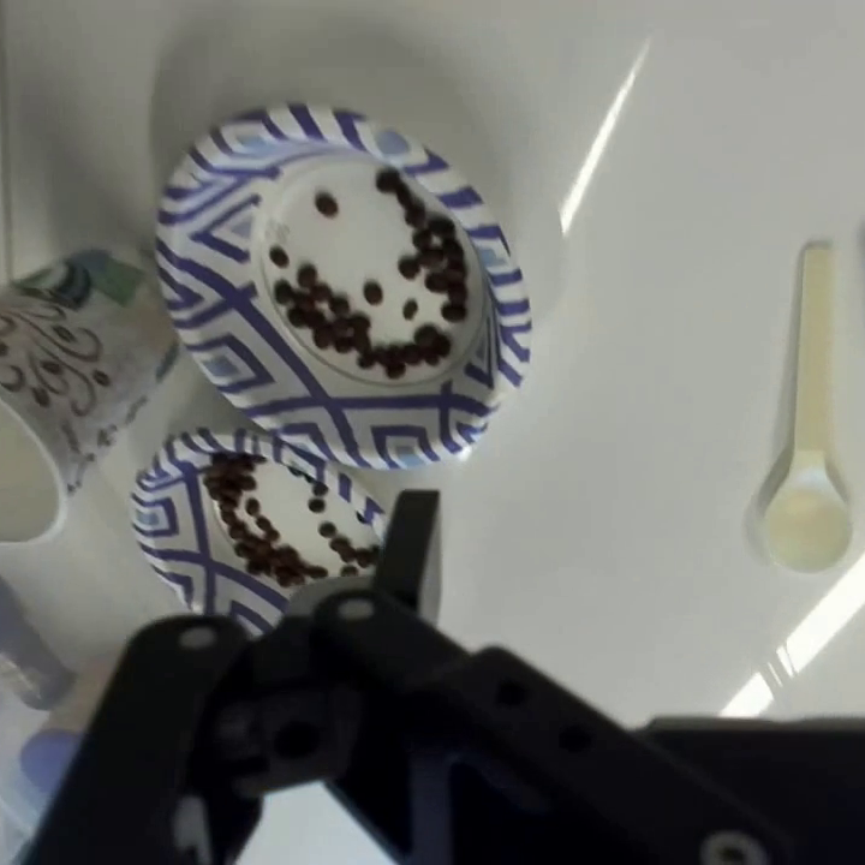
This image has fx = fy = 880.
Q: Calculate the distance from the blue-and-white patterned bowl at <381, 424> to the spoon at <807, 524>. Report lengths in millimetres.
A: Straight line: 191 mm.
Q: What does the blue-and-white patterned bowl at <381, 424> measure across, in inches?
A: 5.7 in
